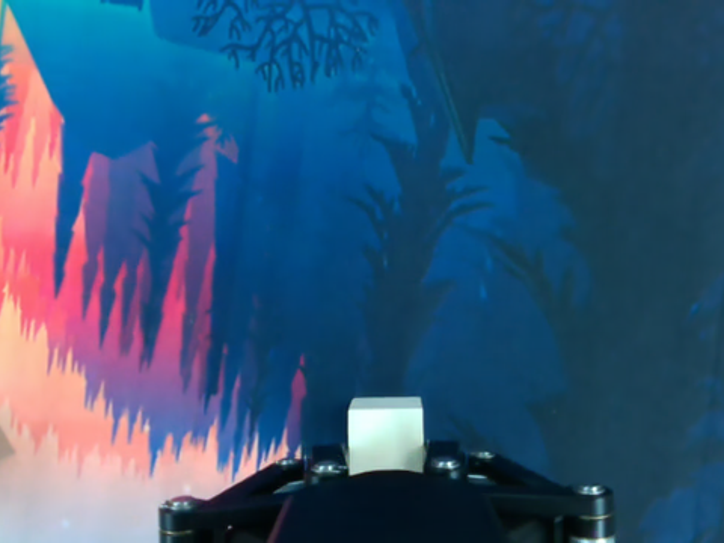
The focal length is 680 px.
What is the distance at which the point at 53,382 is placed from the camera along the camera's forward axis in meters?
0.30

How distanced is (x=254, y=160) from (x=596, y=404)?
0.609 feet

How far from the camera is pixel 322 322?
30.1 centimetres

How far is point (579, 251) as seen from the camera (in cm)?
29.8

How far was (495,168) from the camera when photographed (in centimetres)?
30.0

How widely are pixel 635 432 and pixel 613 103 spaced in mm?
145

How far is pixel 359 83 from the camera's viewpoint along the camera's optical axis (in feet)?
0.99

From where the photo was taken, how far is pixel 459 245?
0.983ft

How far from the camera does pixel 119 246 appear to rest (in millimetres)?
305

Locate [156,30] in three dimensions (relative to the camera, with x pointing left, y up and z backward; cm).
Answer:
(9.0, 10.6, -30.7)

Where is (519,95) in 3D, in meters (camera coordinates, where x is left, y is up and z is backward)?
(-0.070, 0.078, -0.300)

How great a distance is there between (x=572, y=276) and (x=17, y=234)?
24.5cm

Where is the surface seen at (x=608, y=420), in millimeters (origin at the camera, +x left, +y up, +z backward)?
(-109, -65, -296)

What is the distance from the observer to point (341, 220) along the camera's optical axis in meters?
0.30

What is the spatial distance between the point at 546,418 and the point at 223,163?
18.1cm

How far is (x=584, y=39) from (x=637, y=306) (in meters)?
0.12

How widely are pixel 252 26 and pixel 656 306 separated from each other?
217 millimetres

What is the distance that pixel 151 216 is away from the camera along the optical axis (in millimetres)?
305
